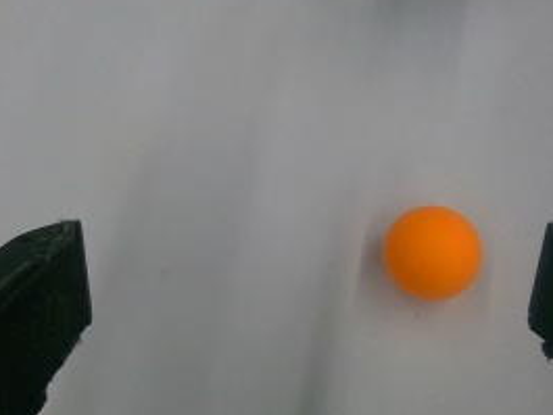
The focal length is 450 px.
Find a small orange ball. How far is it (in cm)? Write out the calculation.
Location: (433, 242)
Edge pixels: (385, 253), (481, 253)
Apparent size = 481 - 385 = 96 px
True size ≈ 3.8 cm
Depth = focal length × true size / apparent size = 450 × 3.8 / 96 = 17.8 cm
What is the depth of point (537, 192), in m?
0.218
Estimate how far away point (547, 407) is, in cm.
19.0
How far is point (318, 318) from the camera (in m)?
0.219
